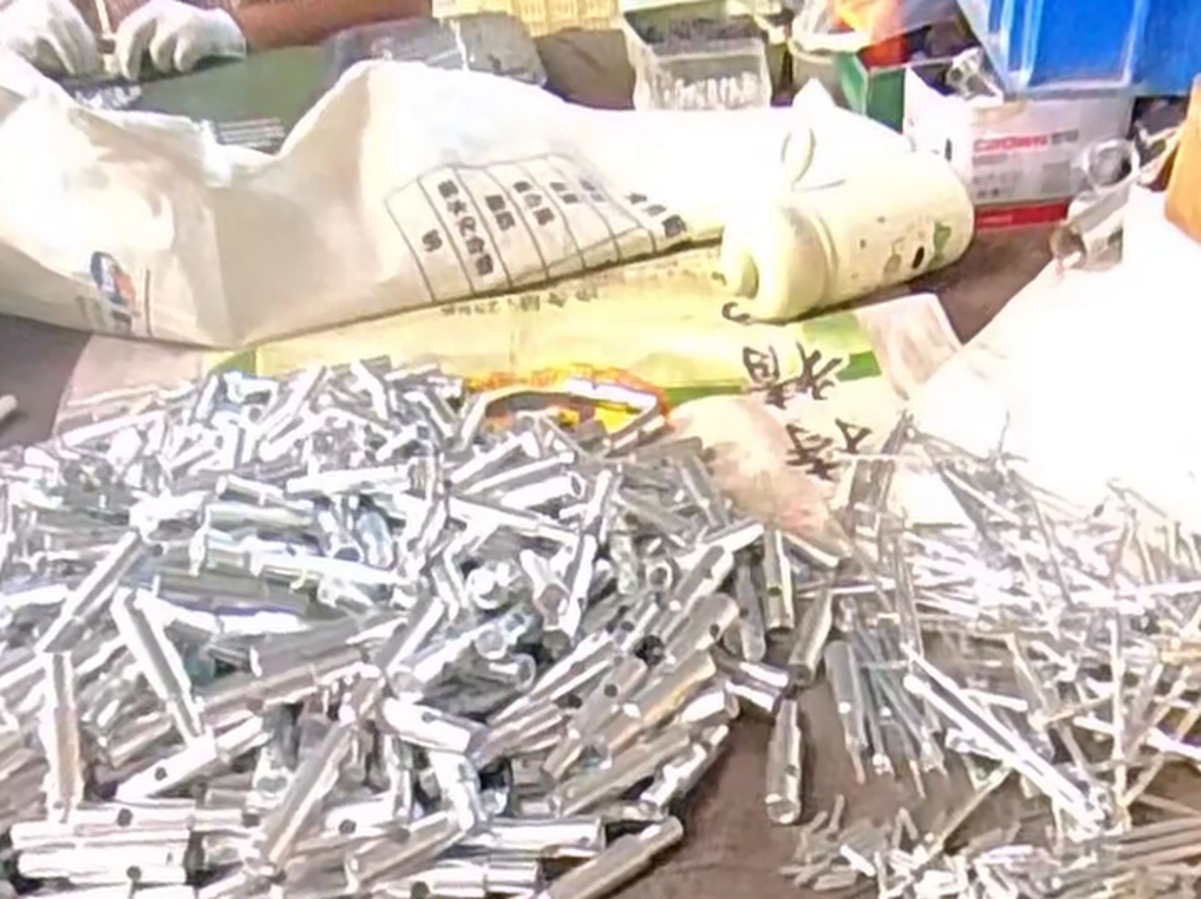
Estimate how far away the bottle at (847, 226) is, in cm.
68.9
